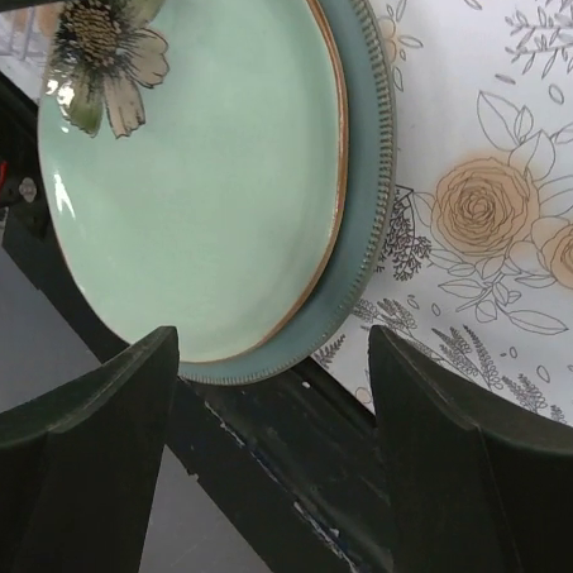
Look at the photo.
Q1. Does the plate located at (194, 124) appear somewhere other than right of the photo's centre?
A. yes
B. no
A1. A

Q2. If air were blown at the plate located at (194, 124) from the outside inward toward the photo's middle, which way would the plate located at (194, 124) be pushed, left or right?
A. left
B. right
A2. B

